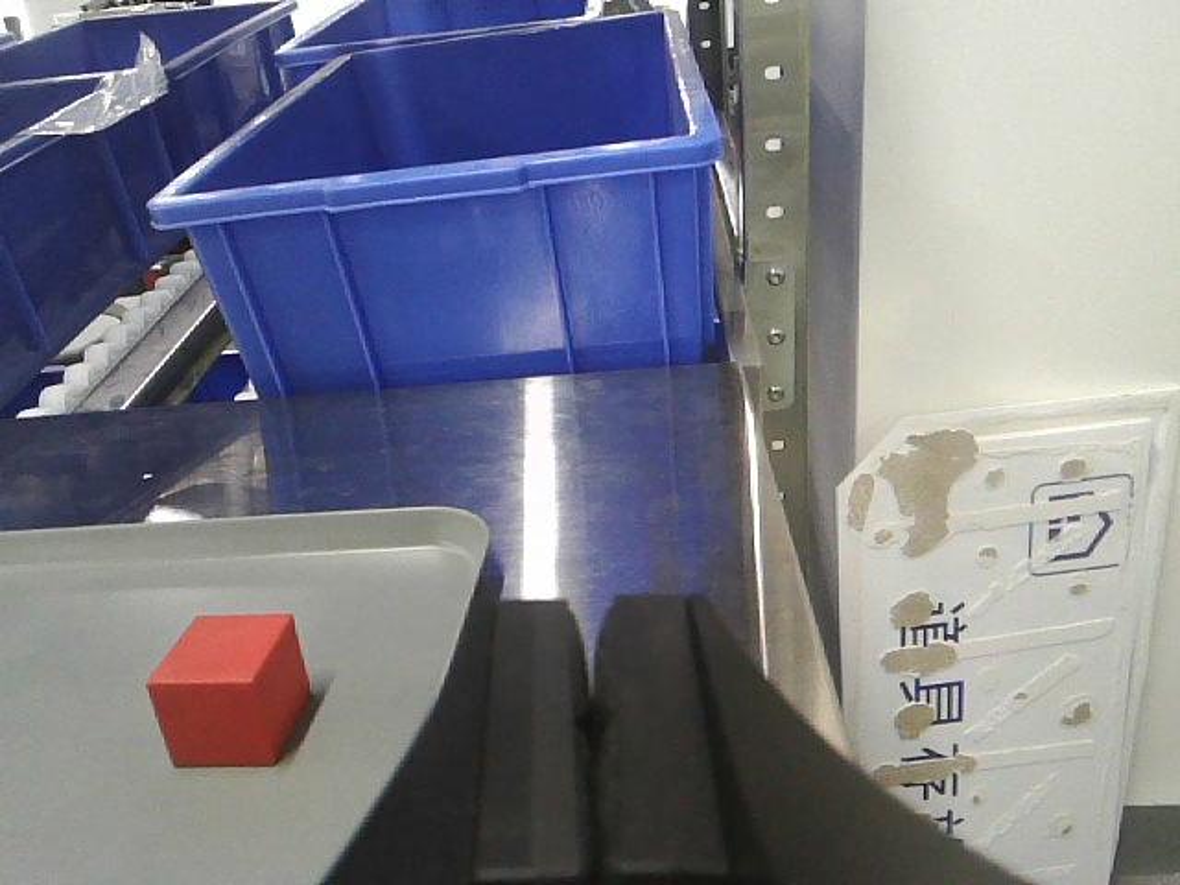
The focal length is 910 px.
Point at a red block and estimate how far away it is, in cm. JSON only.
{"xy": [231, 690], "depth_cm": 30.7}
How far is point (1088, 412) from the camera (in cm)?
84.5
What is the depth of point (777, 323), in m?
0.751
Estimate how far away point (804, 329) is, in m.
0.757
